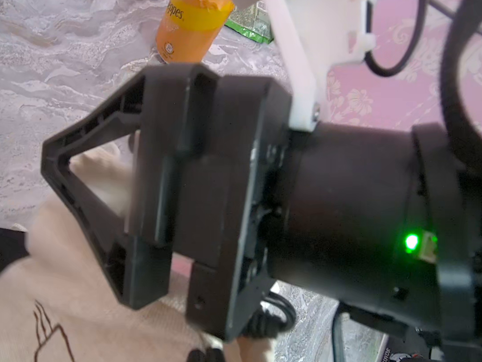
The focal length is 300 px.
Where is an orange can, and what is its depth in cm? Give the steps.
Pixel: (199, 9)
Opposite edges: (170, 0), (224, 23)
Size in the image = sqrt((224 - 170)**2 + (23 - 0)**2) = 59 px
True size ~ 6.4 cm
Distance from the camera = focal length * true size / size in the image = 300 * 6.4 / 59 = 32.5 cm
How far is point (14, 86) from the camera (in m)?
0.294
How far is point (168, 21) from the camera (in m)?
0.352
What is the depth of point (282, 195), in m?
0.091
